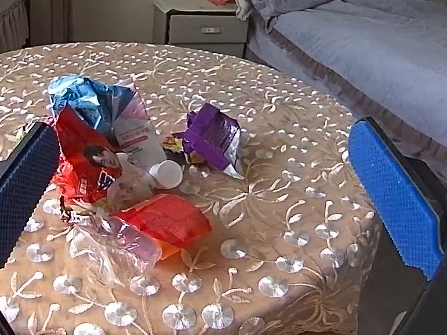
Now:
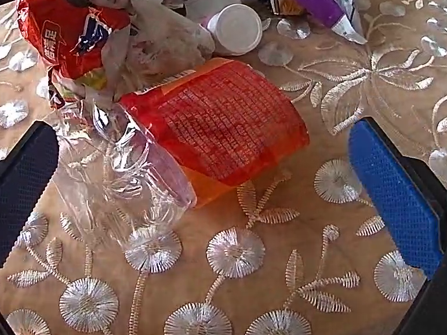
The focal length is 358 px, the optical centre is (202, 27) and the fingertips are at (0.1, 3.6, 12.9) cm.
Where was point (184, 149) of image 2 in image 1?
[153, 232]
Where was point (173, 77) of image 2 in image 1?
[139, 203]
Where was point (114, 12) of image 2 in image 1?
[114, 170]
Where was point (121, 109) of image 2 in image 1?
[116, 218]
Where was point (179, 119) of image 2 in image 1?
[148, 219]
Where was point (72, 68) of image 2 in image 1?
[91, 197]
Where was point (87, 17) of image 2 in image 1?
[100, 172]
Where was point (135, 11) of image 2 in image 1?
[121, 168]
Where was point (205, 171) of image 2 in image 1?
[165, 240]
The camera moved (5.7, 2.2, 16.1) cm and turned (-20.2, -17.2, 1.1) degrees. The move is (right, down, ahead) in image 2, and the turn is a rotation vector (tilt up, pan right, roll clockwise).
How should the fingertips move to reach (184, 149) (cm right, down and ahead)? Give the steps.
In image 1: (153, 232)
Lens distortion: too large to triangulate
Depth ≈ 12.9 cm
Right of the camera ≈ -0.7 cm
Down from the camera ≈ 4.6 cm
Offset = (right, down, depth) - fingertips = (-0.7, 4.6, 12.9) - (0.1, 3.6, 12.9) = (-0.8, 1.0, 0.0) cm
Is that point where the fingertips would close? yes
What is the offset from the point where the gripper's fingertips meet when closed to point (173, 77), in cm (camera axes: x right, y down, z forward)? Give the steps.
In image 1: (139, 203)
Lens distortion: too large to triangulate
Depth ≈ 16.9 cm
Right of the camera = (x - centre x) * depth / focal length = (173 - 202) * 16.9 / 358 = -1.4 cm
Down from the camera = (y - centre y) * depth / focal length = (77 - 27) * 16.9 / 358 = 2.4 cm
Offset = (right, down, depth) - fingertips = (-1.4, 2.4, 16.9) - (0.1, 3.6, 12.9) = (-1.5, -1.2, 4.0) cm
Is that point where the fingertips would close? no
